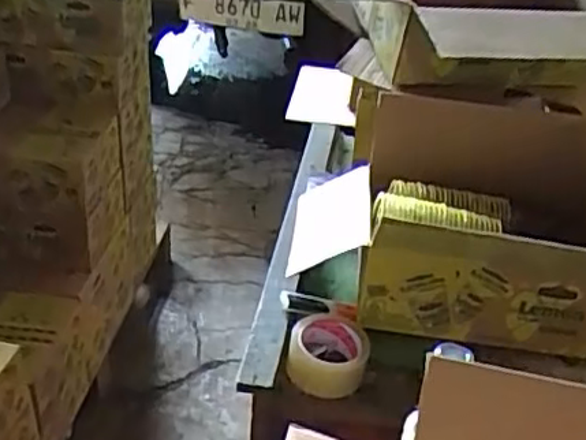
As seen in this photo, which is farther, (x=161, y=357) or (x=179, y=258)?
(x=179, y=258)

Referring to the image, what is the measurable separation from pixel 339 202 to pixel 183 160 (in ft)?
5.342

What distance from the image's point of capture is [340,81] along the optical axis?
1213mm

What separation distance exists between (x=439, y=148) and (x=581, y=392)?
506 mm

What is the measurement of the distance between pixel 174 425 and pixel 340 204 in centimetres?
82.2

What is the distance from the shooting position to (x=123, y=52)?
1565 millimetres

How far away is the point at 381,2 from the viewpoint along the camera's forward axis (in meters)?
1.040

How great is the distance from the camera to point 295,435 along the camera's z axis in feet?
2.321

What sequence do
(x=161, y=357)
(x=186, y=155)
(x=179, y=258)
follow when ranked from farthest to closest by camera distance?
1. (x=186, y=155)
2. (x=179, y=258)
3. (x=161, y=357)

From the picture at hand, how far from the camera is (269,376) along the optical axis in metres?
0.892

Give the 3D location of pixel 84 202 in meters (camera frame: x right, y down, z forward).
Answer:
(-0.401, -0.033, 1.477)

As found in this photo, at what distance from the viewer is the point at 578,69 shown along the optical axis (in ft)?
3.780

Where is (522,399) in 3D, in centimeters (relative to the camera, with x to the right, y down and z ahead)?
(21.0, 16.5, 69.0)

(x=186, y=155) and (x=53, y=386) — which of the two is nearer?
(x=53, y=386)

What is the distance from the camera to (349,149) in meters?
1.384

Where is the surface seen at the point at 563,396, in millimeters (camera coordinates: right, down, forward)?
(245, 160, 681)

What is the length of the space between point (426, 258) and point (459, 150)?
0.242 metres

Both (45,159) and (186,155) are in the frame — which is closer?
(45,159)

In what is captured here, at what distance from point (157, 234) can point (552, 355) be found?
130.2cm

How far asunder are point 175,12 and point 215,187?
2.172 ft

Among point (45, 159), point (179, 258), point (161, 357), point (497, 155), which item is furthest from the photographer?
point (179, 258)

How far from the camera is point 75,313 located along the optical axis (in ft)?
4.817

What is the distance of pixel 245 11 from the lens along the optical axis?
7.735 feet
